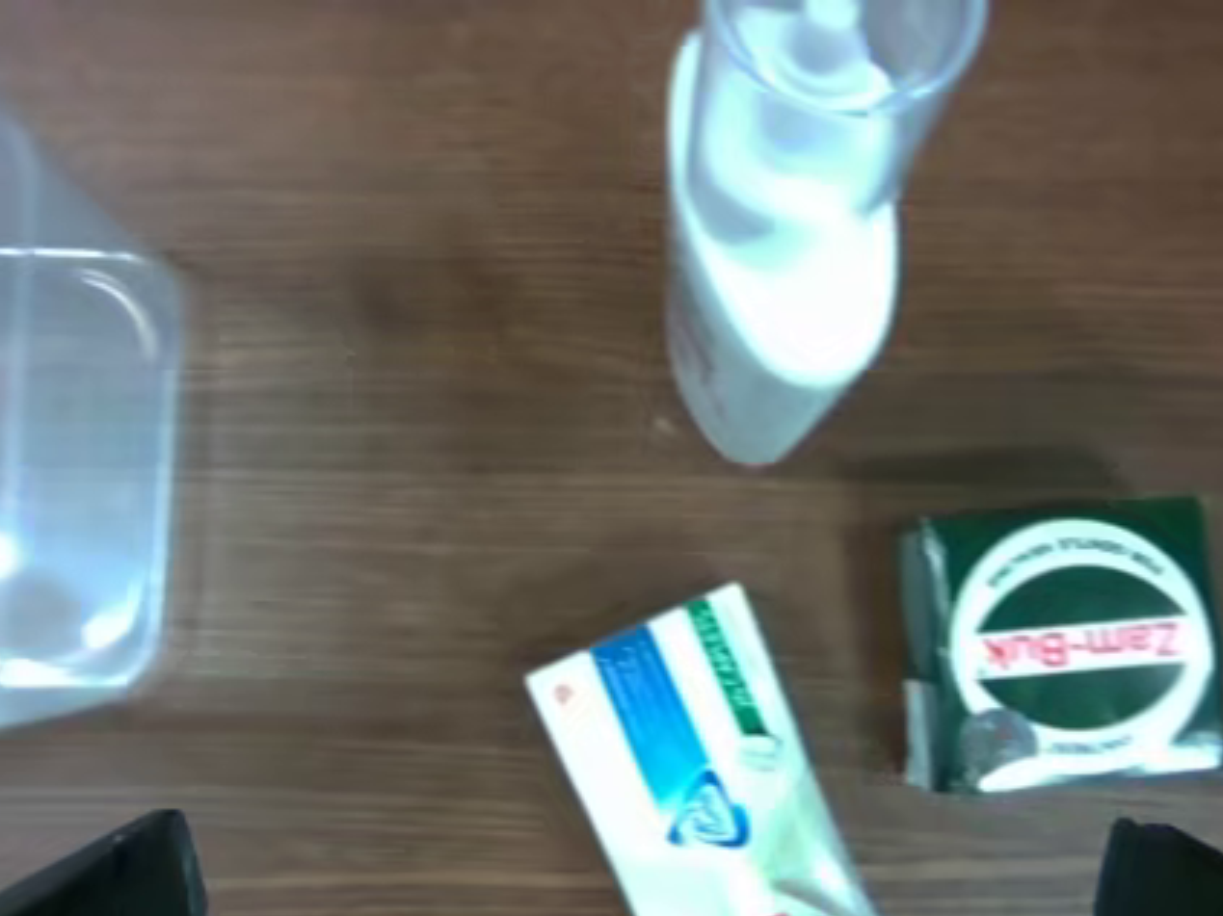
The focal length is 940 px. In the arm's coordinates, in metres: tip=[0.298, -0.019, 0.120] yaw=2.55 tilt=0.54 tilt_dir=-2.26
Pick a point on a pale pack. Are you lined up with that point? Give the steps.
Pale pack: pixel (666, 712)
Going straight down, the gripper lands at: (645, 736)
Offset right in the image: about 0.005 m
Offset up in the image: about 0.006 m
Image right, in the arm's axes = (cos(yaw), sin(yaw)) = (cos(2.55), sin(2.55)) = (-0.830, 0.558)
Image up, in the arm's axes = (-sin(yaw), cos(yaw)) = (-0.558, -0.830)
Move = offset right * image right + offset up * image up = 0.005 * (-0.830, 0.558) + 0.006 * (-0.558, -0.830) = (-0.007, -0.002) m
New position = tip + move = (0.298, -0.019) + (-0.007, -0.002) = (0.291, -0.021) m
Length of the move = sqrt((-0.007)^2 + (-0.002)^2) = 0.007 m
Lined up (within 0.02 m)? 0.007 < 0.02, so yes
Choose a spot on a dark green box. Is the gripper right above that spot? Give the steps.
Dark green box: pixel (1059, 605)
Going straight down, the gripper lands at: (645, 736)
Offset right in the image: about 0.091 m
Offset up in the image: about 0.029 m
Image right, in the arm's axes = (cos(yaw), sin(yaw)) = (cos(2.55), sin(2.55)) = (-0.830, 0.558)
Image up, in the arm's axes = (-sin(yaw), cos(yaw)) = (-0.558, -0.830)
Move = offset right * image right + offset up * image up = 0.091 * (-0.830, 0.558) + 0.029 * (-0.558, -0.830) = (-0.092, 0.027) m
New position = tip + move = (0.298, -0.019) + (-0.092, 0.027) = (0.206, 0.008) m
Length of the move = sqrt((-0.092)^2 + 0.027^2) = 0.096 m
Lined up (within 0.02 m)? 0.096 >= 0.02, so no
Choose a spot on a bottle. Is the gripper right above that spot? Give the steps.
Bottle: pixel (813, 82)
Going straight down, the gripper lands at: (645, 736)
Offset right in the image: about 0.015 m
Offset up in the image: about 0.084 m
Image right, in the arm's axes = (cos(yaw), sin(yaw)) = (cos(2.55), sin(2.55)) = (-0.830, 0.558)
Image up, in the arm's axes = (-sin(yaw), cos(yaw)) = (-0.558, -0.830)
Move = offset right * image right + offset up * image up = 0.015 * (-0.830, 0.558) + 0.084 * (-0.558, -0.830) = (-0.059, -0.061) m
New position = tip + move = (0.298, -0.019) + (-0.059, -0.061) = (0.239, -0.080) m
Length of the move = sqrt((-0.059)^2 + (-0.061)^2) = 0.085 m
Lined up (within 0.02 m)? 0.085 >= 0.02, so no
